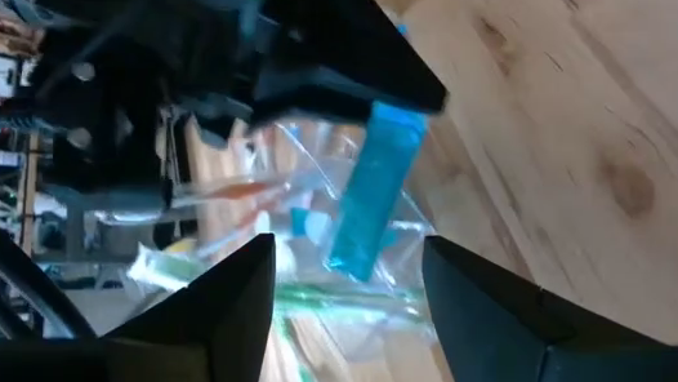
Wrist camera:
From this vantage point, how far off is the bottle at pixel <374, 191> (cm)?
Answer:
16.2 centimeters
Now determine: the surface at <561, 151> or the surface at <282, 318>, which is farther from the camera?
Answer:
the surface at <282, 318>
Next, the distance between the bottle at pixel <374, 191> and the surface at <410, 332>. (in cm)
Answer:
18.3 centimeters
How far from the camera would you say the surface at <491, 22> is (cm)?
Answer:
28.2 centimeters
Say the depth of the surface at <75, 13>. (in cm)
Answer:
12.6 centimeters
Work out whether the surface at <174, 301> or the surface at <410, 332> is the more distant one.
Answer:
the surface at <410, 332>
